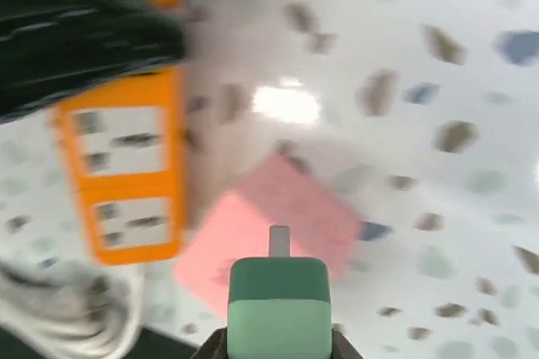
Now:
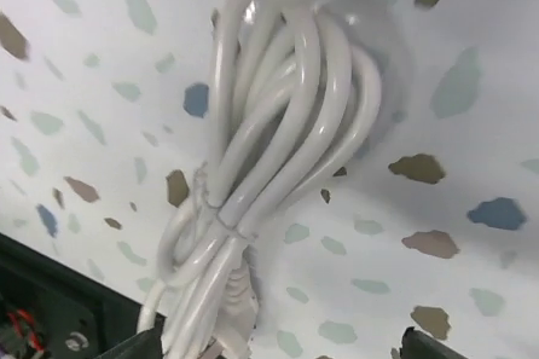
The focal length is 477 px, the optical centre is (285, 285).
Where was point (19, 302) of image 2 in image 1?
out of view
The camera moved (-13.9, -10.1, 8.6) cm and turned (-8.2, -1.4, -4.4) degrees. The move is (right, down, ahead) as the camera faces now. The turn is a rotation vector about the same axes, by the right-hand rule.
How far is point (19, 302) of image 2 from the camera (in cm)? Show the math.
Same point in image 1: out of view, so can't triangulate
Estimated depth ~ 31.9 cm
